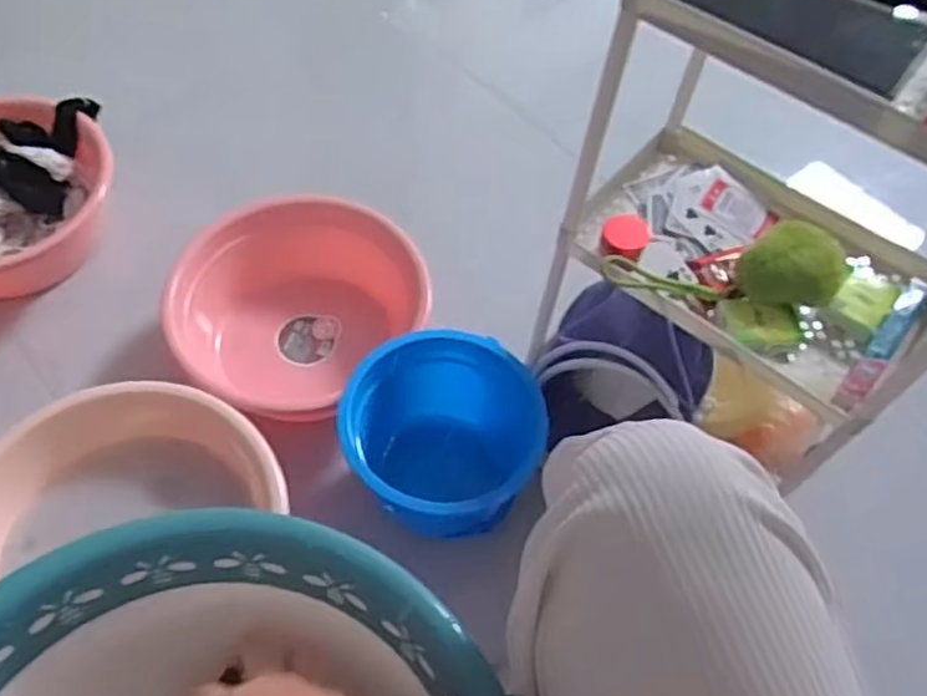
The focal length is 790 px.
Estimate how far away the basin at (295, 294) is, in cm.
96.8
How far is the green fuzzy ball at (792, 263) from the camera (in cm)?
67.5
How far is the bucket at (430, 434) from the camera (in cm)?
83.3
